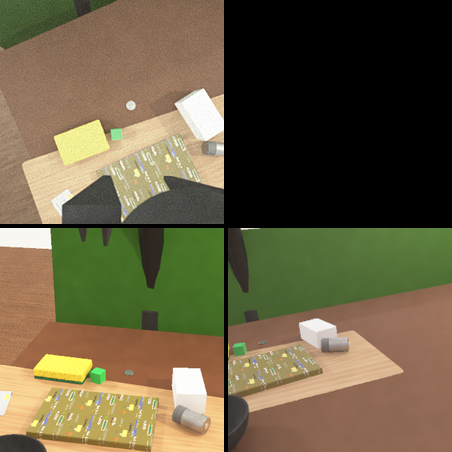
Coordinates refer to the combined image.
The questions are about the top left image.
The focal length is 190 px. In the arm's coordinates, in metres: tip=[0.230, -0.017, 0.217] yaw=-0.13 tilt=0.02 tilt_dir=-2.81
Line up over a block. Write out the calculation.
Block: pixel (116, 134)
Spot straight below the gripper: (117, 137)
Error right in the image ≈ -0.002 m
Error up in the image ≈ 0.008 m
Image right, in the arm's axes = (cos(yaw), sin(yaw)) = (cos(-0.13), sin(-0.13)) = (0.992, -0.130)
Image up, in the arm's axes = (-sin(yaw), cos(yaw)) = (0.130, 0.992)
Move = error right * image right + error up * image up = -0.002 * (0.992, -0.130) + 0.008 * (0.130, 0.992) = (-0.001, 0.008) m
Target = tip + move = (0.230, -0.017) + (-0.001, 0.008) = (0.229, -0.009) m
Length of the move = sqrt((-0.001)^2 + 0.008^2) = 0.008 m
Lined up to begin with (within 0.02 m)? 0.008 < 0.02, so yes
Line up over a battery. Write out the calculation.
Battery: pixel (218, 149)
Spot straight below the gripper: (117, 137)
Error right in the image ≈ 0.225 m
Error up in the image ≈ -0.022 m
Image right, in the arm's axes = (cos(yaw), sin(yaw)) = (cos(-0.13), sin(-0.13)) = (0.992, -0.130)
Image up, in the arm's axes = (-sin(yaw), cos(yaw)) = (0.130, 0.992)
Move = error right * image right + error up * image up = 0.225 * (0.992, -0.130) + (-0.022) * (0.130, 0.992) = (0.220, -0.051) m
Target = tip + move = (0.230, -0.017) + (0.220, -0.051) = (0.450, -0.068) m
Length of the move = sqrt(0.220^2 + (-0.051)^2) = 0.226 m
Lined up to begin with (within 0.02 m)? 0.226 >= 0.02, so no
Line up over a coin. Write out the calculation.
Coin: pixel (130, 105)
Spot straight below the gripper: (117, 137)
Error right in the image ≈ 0.032 m
Error up in the image ≈ 0.074 m
Image right, in the arm's axes = (cos(yaw), sin(yaw)) = (cos(-0.13), sin(-0.13)) = (0.992, -0.130)
Image up, in the arm's axes = (-sin(yaw), cos(yaw)) = (0.130, 0.992)
Move = error right * image right + error up * image up = 0.032 * (0.992, -0.130) + 0.074 * (0.130, 0.992) = (0.041, 0.069) m
Target = tip + move = (0.230, -0.017) + (0.041, 0.069) = (0.271, 0.052) m
Length of the move = sqrt(0.041^2 + 0.069^2) = 0.080 m
Lined up to begin with (within 0.02 m)? 0.080 >= 0.02, so no
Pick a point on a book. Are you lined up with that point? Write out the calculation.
Book: pixel (150, 171)
Spot straight below the gripper: (117, 137)
Error right in the image ≈ 0.078 m
Error up in the image ≈ -0.082 m
Image right, in the arm's axes = (cos(yaw), sin(yaw)) = (cos(-0.13), sin(-0.13)) = (0.992, -0.130)
Image up, in the arm's axes = (-sin(yaw), cos(yaw)) = (0.130, 0.992)
Move = error right * image right + error up * image up = 0.078 * (0.992, -0.130) + (-0.082) * (0.130, 0.992) = (0.067, -0.091) m
Target = tip + move = (0.230, -0.017) + (0.067, -0.091) = (0.297, -0.108) m
Length of the move = sqrt(0.067^2 + (-0.091)^2) = 0.113 m
Lined up (within 0.02 m)? 0.113 >= 0.02, so no
